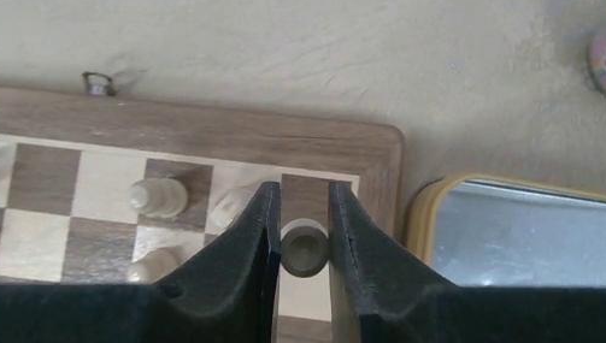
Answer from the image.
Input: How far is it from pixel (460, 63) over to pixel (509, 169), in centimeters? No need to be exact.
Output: They're about 6 centimetres apart.
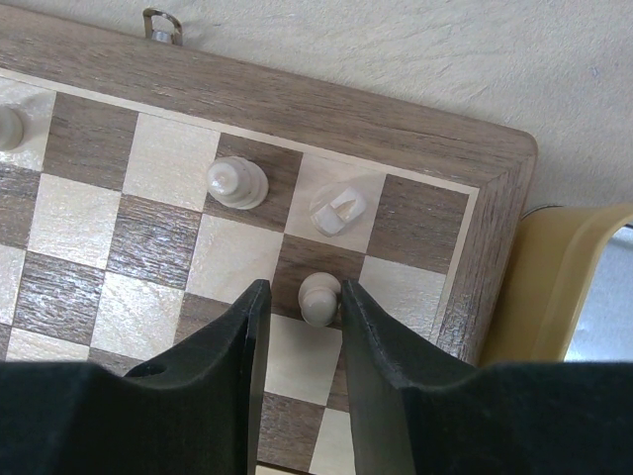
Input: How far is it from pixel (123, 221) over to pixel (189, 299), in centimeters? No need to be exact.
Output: They're about 4 centimetres apart.
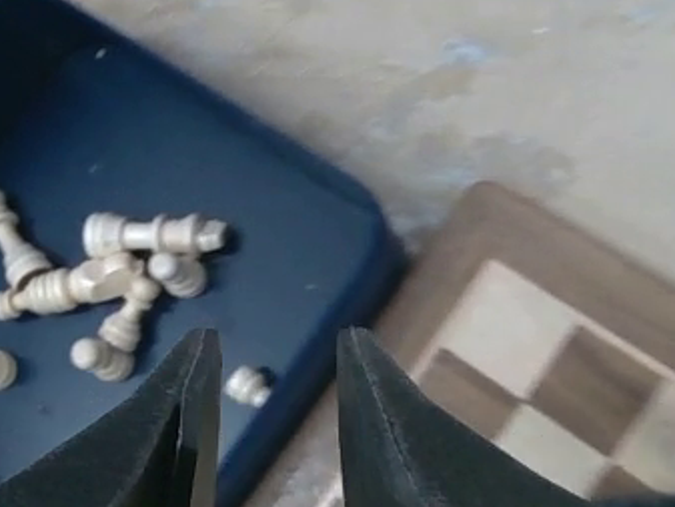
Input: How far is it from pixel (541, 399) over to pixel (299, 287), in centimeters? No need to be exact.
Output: They're about 10 centimetres apart.
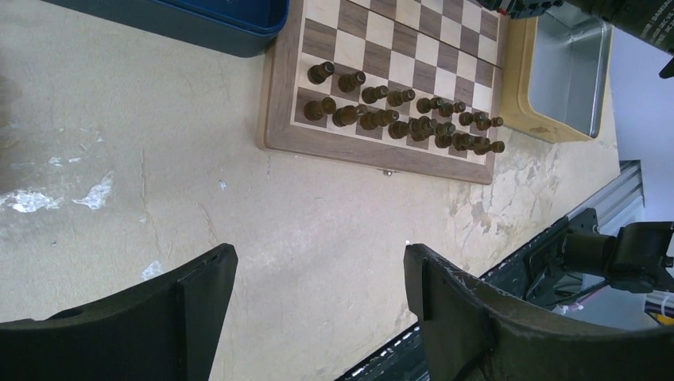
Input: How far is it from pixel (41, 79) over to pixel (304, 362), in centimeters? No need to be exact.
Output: They're about 31 centimetres apart.
